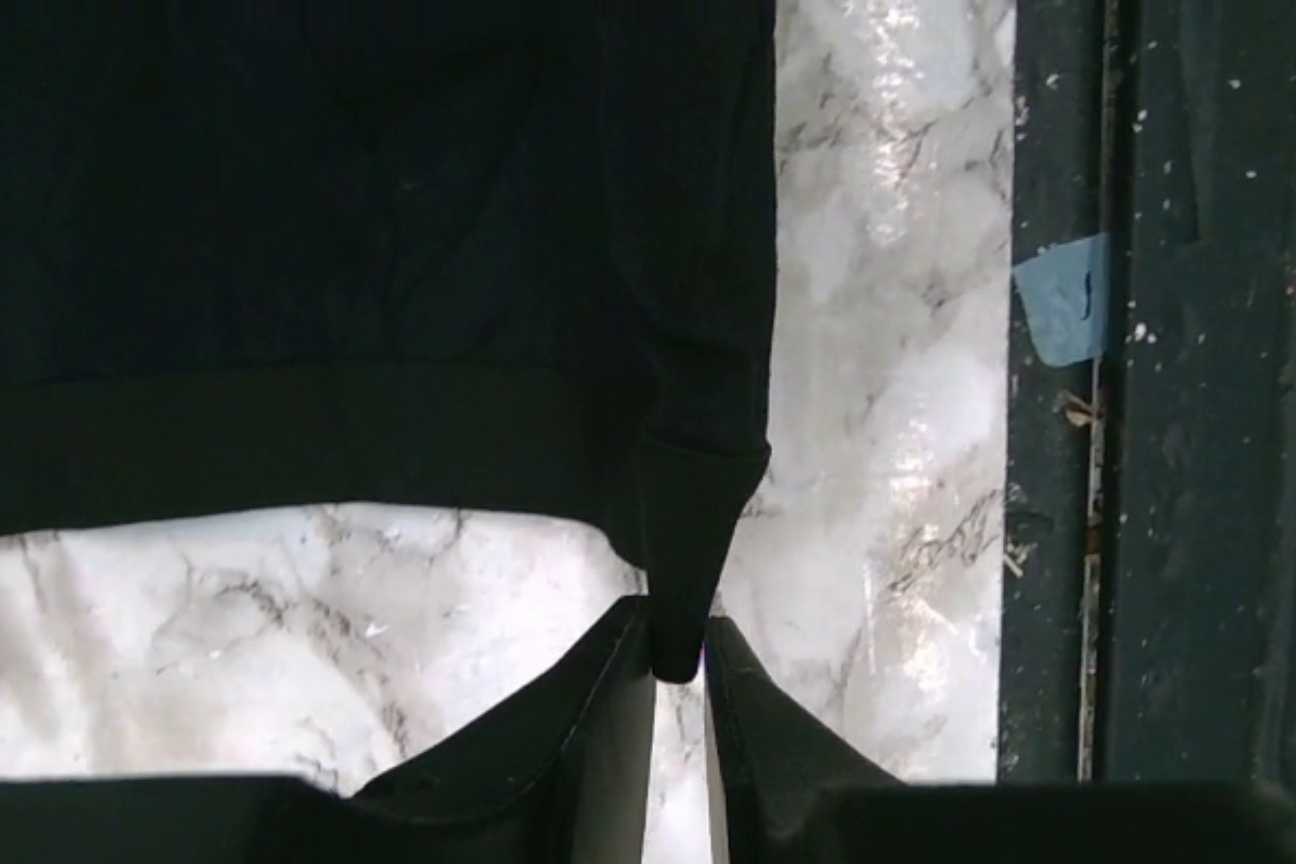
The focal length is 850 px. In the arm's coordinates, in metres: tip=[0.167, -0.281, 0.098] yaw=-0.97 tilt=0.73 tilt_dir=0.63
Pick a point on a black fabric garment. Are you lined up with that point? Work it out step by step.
Black fabric garment: pixel (339, 250)
Where the gripper would land if lowered straight down: (662, 636)
Gap right in the picture ≈ -0.085 m
Gap up in the picture ≈ 0.079 m
Picture right, in the arm's axes = (cos(yaw), sin(yaw)) = (cos(-0.97), sin(-0.97)) = (0.565, -0.825)
Picture up, in the arm's axes = (-sin(yaw), cos(yaw)) = (0.825, 0.565)
Move = gap right × picture right + gap up × picture up = -0.085 × (0.565, -0.825) + 0.079 × (0.825, 0.565) = (0.017, 0.115) m
Goal = tip + move = (0.167, -0.281) + (0.017, 0.115) = (0.184, -0.166) m
Length of the move = √(0.017² + 0.115²) = 0.116 m
Lined up (within 0.02 m)? 0.116 ≥ 0.02, so no
